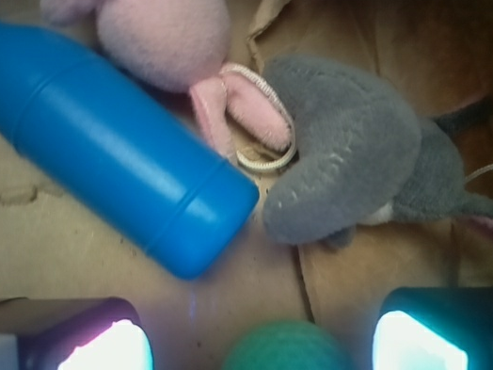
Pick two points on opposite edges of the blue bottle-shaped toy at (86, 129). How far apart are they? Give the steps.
True span ≈ 3.0 cm
Edges: (50, 176), (126, 79)
Span in the image = √((126 − 50)² + (176 − 79)²) = 123 px
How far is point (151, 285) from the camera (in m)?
0.093
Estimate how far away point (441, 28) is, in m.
0.104
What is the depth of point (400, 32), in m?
0.112
